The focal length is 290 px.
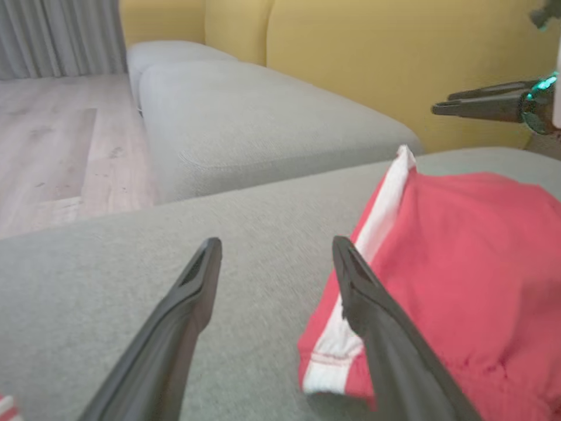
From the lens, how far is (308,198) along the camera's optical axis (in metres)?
0.306

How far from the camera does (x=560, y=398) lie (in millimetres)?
97

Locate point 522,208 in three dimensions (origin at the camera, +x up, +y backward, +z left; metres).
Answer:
(0.002, -0.239, -0.205)

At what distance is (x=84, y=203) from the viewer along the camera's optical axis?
944 mm

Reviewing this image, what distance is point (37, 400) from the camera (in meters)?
0.126

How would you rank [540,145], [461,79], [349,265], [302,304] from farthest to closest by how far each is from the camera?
1. [540,145]
2. [461,79]
3. [302,304]
4. [349,265]

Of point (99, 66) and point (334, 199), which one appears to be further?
point (99, 66)

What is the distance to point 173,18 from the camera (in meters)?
2.211

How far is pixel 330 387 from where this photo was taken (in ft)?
0.388

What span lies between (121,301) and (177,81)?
0.871 m

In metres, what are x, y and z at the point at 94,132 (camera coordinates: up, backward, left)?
(0.411, -1.486, 0.979)

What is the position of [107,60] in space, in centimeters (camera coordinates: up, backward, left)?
(150.7, -284.3, 173.0)

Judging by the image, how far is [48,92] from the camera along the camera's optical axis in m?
2.179

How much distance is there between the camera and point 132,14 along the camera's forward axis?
2152 millimetres

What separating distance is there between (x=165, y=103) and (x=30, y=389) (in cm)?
73.9

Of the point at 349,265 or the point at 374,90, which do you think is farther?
the point at 374,90

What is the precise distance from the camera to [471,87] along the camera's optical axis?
23.85 inches

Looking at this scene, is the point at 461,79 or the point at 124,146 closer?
the point at 461,79

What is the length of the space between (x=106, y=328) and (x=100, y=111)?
2.036 meters

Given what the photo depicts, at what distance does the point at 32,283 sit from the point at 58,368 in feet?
0.278

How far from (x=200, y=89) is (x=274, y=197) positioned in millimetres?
608

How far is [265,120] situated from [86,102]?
198.8 centimetres

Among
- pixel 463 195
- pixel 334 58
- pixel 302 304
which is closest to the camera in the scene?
pixel 302 304
